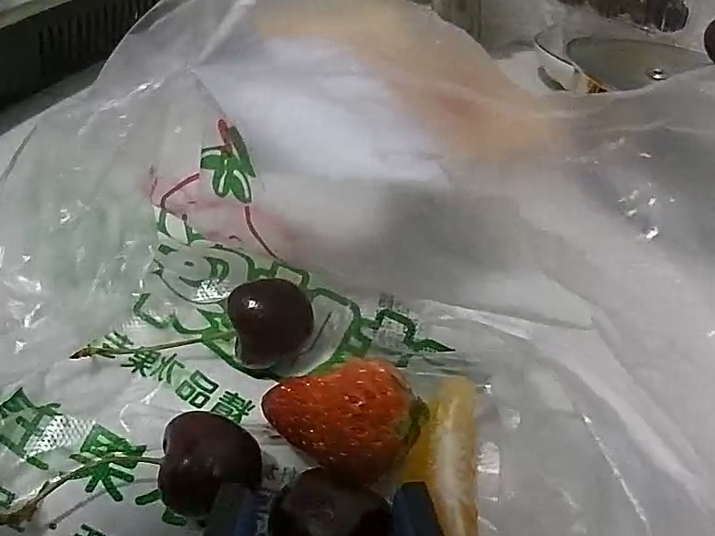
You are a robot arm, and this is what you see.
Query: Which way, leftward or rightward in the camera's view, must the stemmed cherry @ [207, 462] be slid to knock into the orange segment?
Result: Rightward.
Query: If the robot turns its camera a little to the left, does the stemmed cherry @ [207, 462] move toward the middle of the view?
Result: Yes.
